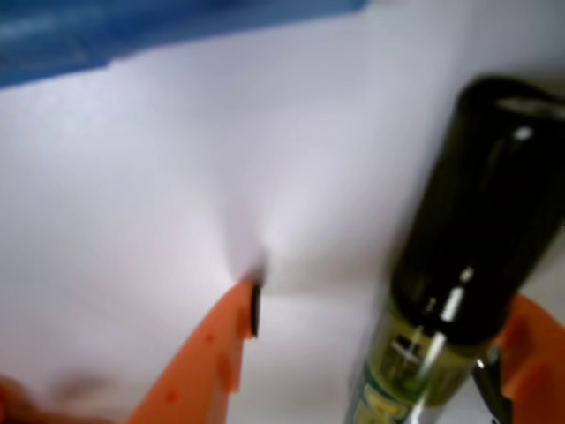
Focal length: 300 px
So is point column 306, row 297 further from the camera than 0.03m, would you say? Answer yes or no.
yes
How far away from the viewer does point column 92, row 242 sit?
0.062m
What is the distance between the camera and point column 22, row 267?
0.067m
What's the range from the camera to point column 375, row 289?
0.069m
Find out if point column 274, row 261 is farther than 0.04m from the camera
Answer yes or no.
yes
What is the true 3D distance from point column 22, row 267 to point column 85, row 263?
0.015m
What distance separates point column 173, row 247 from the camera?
0.062m
